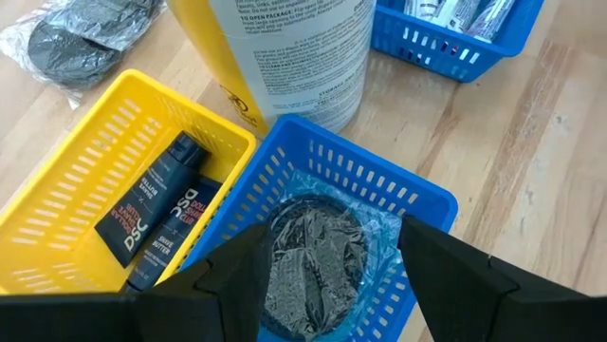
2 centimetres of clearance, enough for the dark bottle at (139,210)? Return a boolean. false
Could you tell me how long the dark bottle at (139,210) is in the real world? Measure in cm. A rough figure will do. 10 centimetres.
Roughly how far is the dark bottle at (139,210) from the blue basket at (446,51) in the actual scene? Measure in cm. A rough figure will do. Looks like 24 centimetres.
